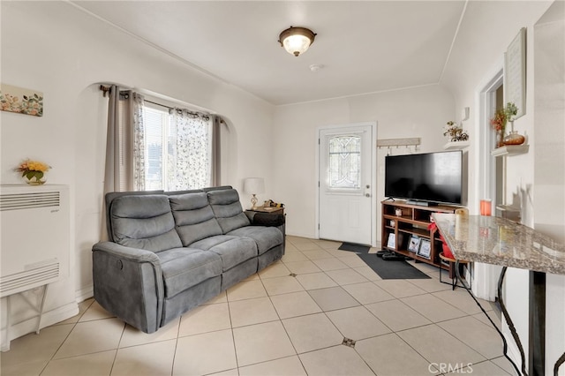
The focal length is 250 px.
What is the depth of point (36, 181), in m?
1.973
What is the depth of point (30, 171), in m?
1.943
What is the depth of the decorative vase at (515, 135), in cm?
150.8
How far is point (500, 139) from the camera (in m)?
1.995
